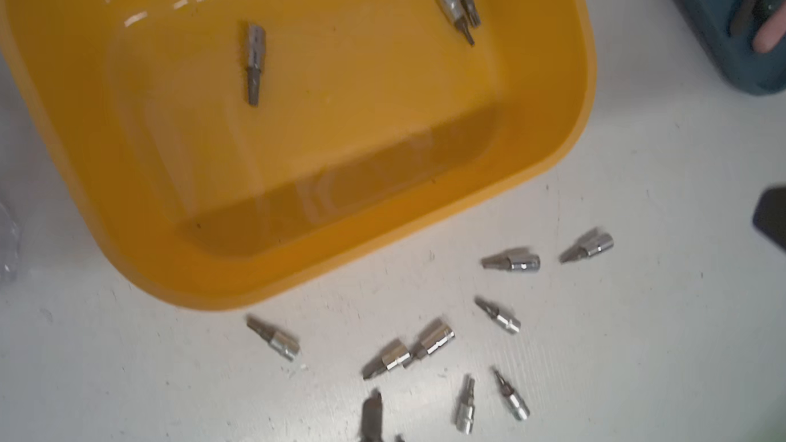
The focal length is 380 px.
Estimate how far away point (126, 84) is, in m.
0.207
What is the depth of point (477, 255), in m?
0.264
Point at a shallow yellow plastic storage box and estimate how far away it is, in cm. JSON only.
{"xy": [230, 198], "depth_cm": 22.6}
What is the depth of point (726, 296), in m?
0.312
